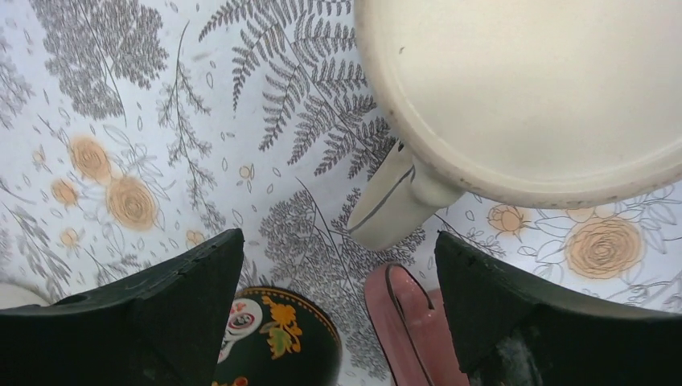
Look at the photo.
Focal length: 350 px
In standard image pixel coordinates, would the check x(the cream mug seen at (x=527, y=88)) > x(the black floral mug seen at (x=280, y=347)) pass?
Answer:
Yes
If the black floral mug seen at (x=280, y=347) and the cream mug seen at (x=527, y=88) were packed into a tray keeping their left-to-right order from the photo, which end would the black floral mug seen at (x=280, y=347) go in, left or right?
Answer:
Left
